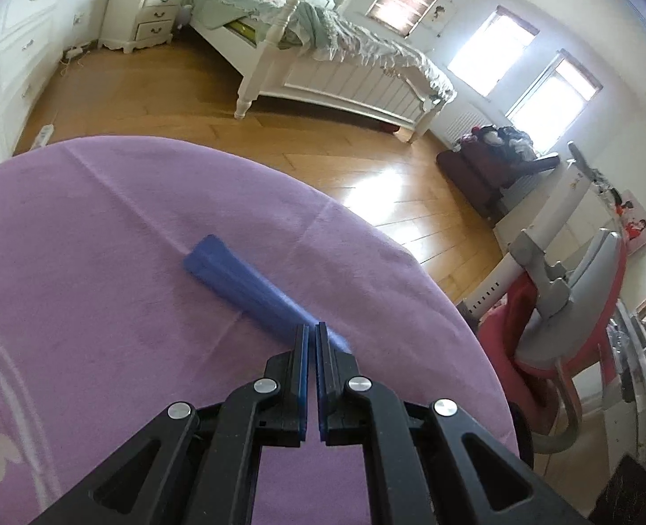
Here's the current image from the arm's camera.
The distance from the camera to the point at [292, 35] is 37.5 in.
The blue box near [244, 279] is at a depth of 5.1 in.
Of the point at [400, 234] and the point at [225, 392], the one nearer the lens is the point at [225, 392].
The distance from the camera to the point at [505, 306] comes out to 24.1 in.
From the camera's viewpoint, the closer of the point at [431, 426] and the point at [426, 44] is the point at [431, 426].
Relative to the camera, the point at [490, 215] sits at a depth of 95.2 in.
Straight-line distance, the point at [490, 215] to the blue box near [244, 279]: 115.5 in.
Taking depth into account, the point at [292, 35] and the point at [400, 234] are 44.8 in apart.
